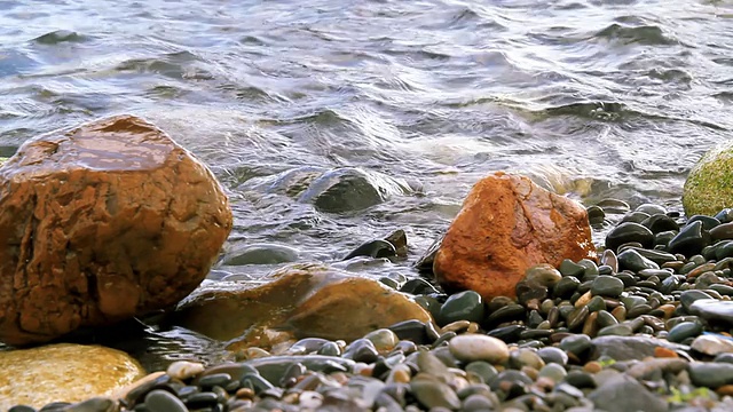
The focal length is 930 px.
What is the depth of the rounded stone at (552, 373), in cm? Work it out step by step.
Endpoints: (541, 368), (566, 376)
Actual size ≈ 6.7 cm
Apparent size = √((566 - 541)² + (376 - 368)²) = 26 px
Depth = focal length · actual size / apparent size = 930 · 6.7 / 26 = 239.7 cm
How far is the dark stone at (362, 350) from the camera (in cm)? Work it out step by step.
Endpoints: (342, 355), (378, 355)
Actual size ≈ 11.1 cm
Apparent size = 378 - 342 = 36 px
Depth = focal length · actual size / apparent size = 930 · 11.1 / 36 = 286.8 cm
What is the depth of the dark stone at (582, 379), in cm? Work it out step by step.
Endpoints: (565, 377), (595, 386)
Actual size ≈ 7.8 cm
Apparent size = √((595 - 565)² + (386 - 377)²) = 31 px
Depth = focal length · actual size / apparent size = 930 · 7.8 / 31 = 234.0 cm
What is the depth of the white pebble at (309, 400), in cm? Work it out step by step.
Endpoints: (298, 399), (323, 399)
Actual size ≈ 6.1 cm
Apparent size = 323 - 298 = 25 px
Depth = focal length · actual size / apparent size = 930 · 6.1 / 25 = 226.9 cm
